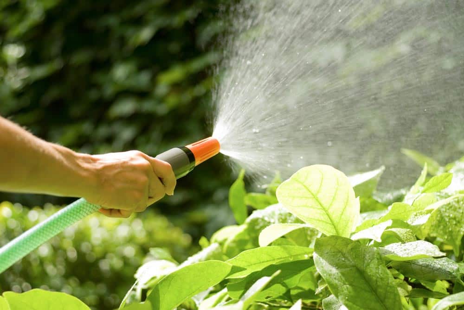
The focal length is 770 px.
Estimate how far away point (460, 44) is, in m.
1.01
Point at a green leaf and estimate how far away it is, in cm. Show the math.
Location: (278, 281)
Opposite edges: (228, 294), (313, 266)
Span in pixels = sqrt((313 - 228)**2 + (294 - 266)**2) = 89 px
Real span ~ 8.7 cm
Depth = focal length * real span / span in pixels = 770 * 8.7 / 89 = 75.3 cm
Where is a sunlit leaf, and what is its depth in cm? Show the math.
Location: (321, 199)
Opposite edges: (287, 180), (357, 221)
Span in pixels = sqrt((357 - 287)**2 + (221 - 180)**2) = 81 px
Real span ~ 7.6 cm
Depth = focal length * real span / span in pixels = 770 * 7.6 / 81 = 72.2 cm
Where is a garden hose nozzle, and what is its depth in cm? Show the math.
Location: (190, 155)
Opposite edges: (158, 159), (219, 144)
Span in pixels = sqrt((219 - 158)**2 + (159 - 144)**2) = 63 px
Real span ~ 7.5 cm
Depth = focal length * real span / span in pixels = 770 * 7.5 / 63 = 91.7 cm
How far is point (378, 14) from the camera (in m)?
1.10
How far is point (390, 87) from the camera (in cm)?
108.7
